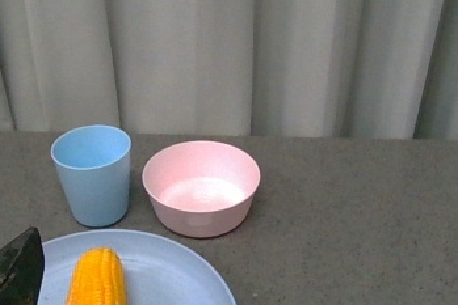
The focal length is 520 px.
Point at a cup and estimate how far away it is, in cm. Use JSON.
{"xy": [91, 156], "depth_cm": 54.6}
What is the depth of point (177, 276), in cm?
45.0
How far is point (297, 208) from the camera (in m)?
0.55
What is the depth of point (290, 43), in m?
0.62
